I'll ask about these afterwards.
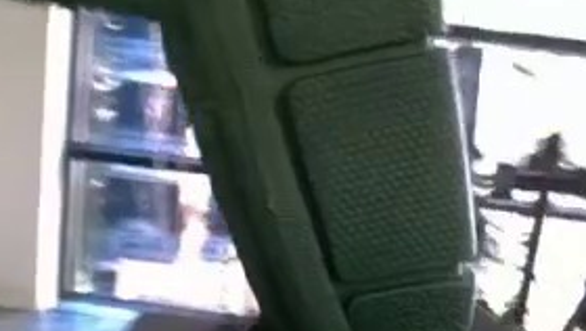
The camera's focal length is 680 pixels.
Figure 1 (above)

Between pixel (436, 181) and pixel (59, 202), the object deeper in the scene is pixel (59, 202).
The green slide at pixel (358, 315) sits 8.2 cm from the camera.
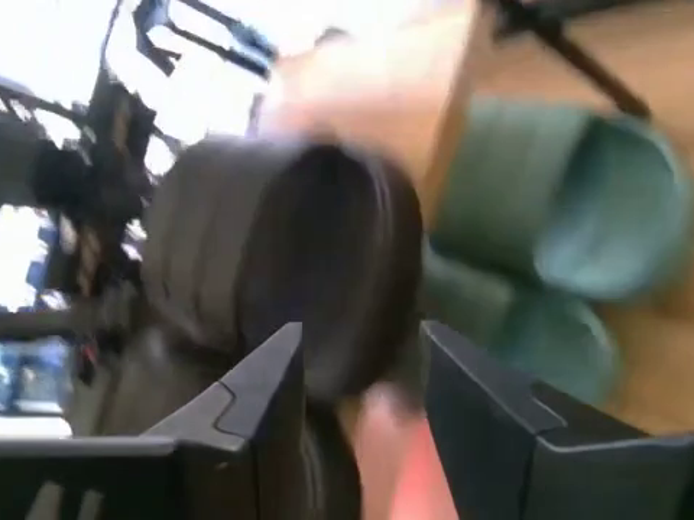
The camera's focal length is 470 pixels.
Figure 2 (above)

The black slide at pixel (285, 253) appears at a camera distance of 19.7 cm.
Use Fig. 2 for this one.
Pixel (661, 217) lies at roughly 24.1 cm from the camera.
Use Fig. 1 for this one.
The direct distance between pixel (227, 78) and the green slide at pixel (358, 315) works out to 3.2 cm.
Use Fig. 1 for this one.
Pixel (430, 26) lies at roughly 7.4 cm from the camera.
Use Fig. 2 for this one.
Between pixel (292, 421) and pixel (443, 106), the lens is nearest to pixel (292, 421).
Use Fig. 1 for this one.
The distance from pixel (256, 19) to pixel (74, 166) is 360.6 cm.
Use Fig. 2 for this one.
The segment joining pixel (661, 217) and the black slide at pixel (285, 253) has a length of 18.9 cm.
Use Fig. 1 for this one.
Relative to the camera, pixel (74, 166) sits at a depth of 350.3 cm.
